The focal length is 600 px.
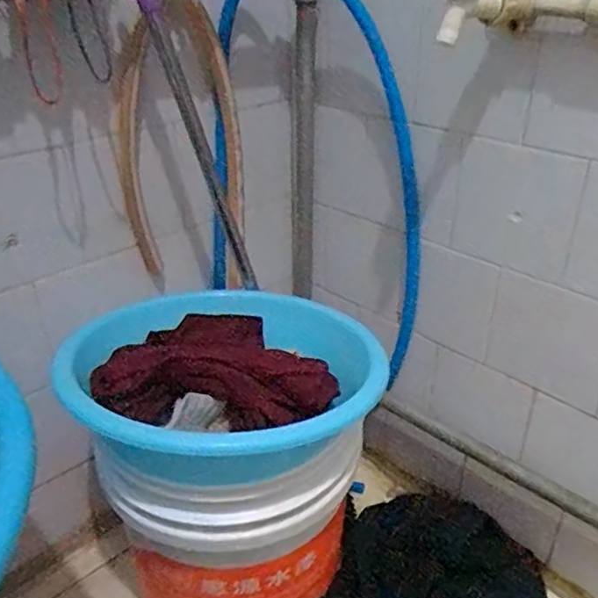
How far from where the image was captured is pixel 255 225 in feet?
3.136

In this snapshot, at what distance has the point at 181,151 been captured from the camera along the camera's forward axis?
0.798 m

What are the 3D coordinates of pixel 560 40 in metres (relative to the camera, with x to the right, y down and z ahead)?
(0.261, -0.258, 0.605)

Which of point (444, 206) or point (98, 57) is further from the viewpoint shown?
point (444, 206)

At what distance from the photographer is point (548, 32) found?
607 millimetres

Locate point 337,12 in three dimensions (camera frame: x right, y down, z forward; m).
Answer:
(0.047, -0.352, 0.743)

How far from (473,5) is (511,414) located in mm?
509

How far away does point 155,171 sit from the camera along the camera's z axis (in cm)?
78.2

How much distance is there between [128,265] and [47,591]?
18.81 inches

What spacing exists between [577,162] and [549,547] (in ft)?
1.813

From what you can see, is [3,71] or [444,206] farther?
[444,206]

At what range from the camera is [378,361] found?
1.973 ft

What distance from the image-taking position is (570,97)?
620 millimetres

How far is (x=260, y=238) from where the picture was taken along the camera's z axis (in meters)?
0.968

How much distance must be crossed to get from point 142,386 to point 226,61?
43.8cm

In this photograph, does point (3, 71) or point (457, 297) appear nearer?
point (3, 71)

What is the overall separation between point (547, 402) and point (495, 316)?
0.414ft

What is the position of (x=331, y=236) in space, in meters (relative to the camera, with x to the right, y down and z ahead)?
(0.050, -0.095, 0.920)

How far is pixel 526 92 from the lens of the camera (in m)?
0.650

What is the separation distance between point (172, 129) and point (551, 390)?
1.914ft

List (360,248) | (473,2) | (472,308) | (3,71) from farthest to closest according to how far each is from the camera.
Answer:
(360,248), (472,308), (3,71), (473,2)

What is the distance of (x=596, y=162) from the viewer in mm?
622

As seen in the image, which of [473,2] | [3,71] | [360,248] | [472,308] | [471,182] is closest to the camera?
[473,2]
